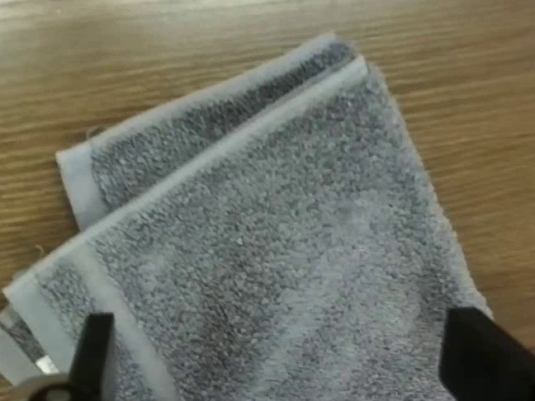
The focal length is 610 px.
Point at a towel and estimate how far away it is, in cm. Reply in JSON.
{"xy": [111, 167], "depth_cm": 26.1}
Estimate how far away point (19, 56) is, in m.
0.256
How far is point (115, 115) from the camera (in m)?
0.265
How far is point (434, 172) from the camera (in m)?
0.285
